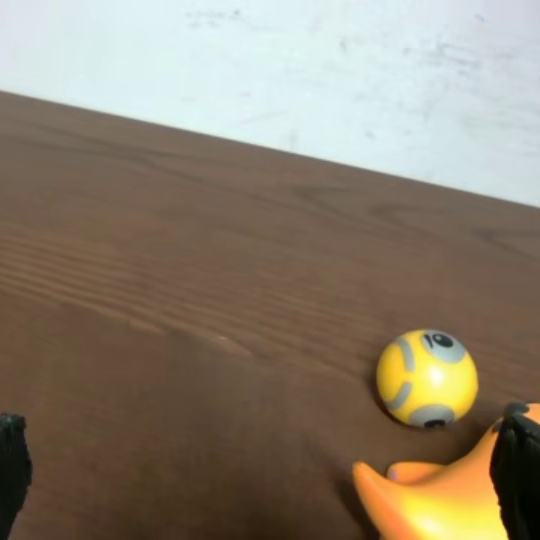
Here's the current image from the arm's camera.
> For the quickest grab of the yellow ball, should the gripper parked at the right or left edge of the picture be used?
right
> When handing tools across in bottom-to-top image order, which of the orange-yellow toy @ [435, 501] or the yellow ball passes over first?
the orange-yellow toy
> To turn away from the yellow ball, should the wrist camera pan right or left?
left
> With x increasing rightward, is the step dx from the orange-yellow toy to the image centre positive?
no
